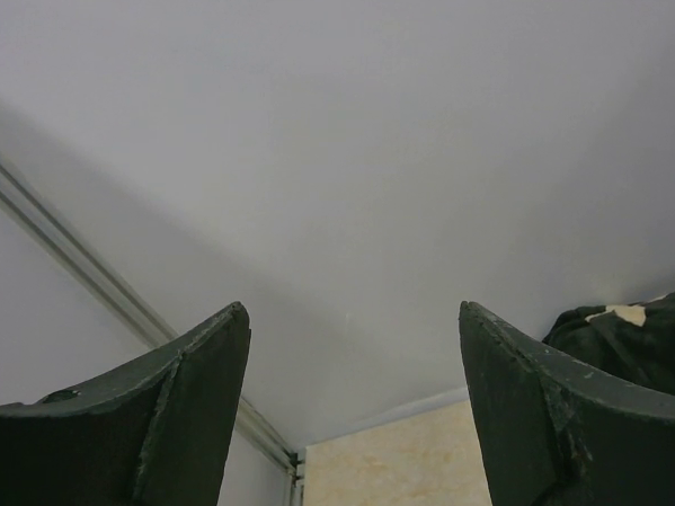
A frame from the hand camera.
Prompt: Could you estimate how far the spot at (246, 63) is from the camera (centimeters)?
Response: around 46.3 centimeters

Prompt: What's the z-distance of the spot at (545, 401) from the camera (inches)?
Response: around 3.1 inches

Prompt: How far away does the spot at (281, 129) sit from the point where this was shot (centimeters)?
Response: around 50.3 centimeters

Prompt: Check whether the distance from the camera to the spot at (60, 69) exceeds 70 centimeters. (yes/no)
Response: no

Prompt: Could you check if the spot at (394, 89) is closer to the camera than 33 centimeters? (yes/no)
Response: no

